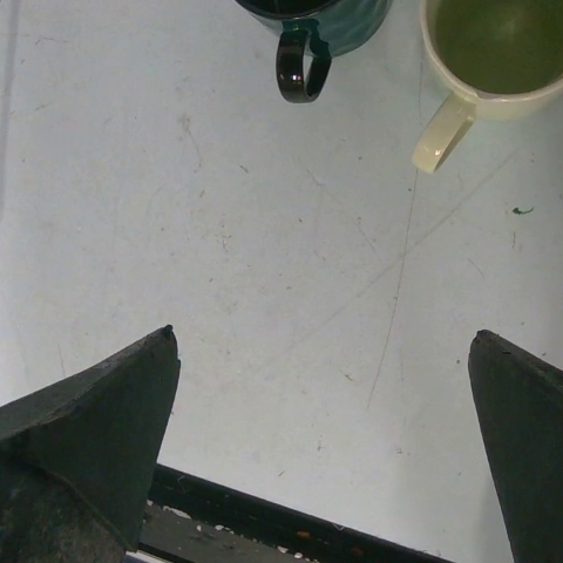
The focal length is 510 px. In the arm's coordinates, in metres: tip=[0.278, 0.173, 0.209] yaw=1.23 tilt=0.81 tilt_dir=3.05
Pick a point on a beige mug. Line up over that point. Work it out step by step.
Beige mug: pixel (511, 49)
Where the gripper would land: (398, 274)
Gap right in the image: about 0.068 m
Gap up in the image: about 0.139 m
Image right, in the arm's axes = (cos(yaw), sin(yaw)) = (cos(1.23), sin(1.23)) = (0.334, 0.942)
Image up, in the arm's axes = (-sin(yaw), cos(yaw)) = (-0.942, 0.334)
Move = gap right * image right + gap up * image up = 0.068 * (0.334, 0.942) + 0.139 * (-0.942, 0.334) = (-0.108, 0.110) m
Goal = tip + move = (0.278, 0.173) + (-0.108, 0.110) = (0.170, 0.283) m
Distance to move = sqrt((-0.108)^2 + 0.110^2) = 0.154 m
Already lined up (within 0.02 m)? 0.154 >= 0.02, so no
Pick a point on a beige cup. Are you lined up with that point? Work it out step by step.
Beige cup: pixel (470, 104)
Where the gripper would land: (398, 274)
Gap right in the image: about 0.043 m
Gap up in the image: about 0.092 m
Image right, in the arm's axes = (cos(yaw), sin(yaw)) = (cos(1.23), sin(1.23)) = (0.334, 0.942)
Image up, in the arm's axes = (-sin(yaw), cos(yaw)) = (-0.942, 0.334)
Move = gap right * image right + gap up * image up = 0.043 * (0.334, 0.942) + 0.092 * (-0.942, 0.334) = (-0.072, 0.071) m
Goal = tip + move = (0.278, 0.173) + (-0.072, 0.071) = (0.206, 0.244) m
Distance to move = sqrt((-0.072)^2 + 0.071^2) = 0.101 m
Lined up (within 0.02 m)? 0.101 >= 0.02, so no
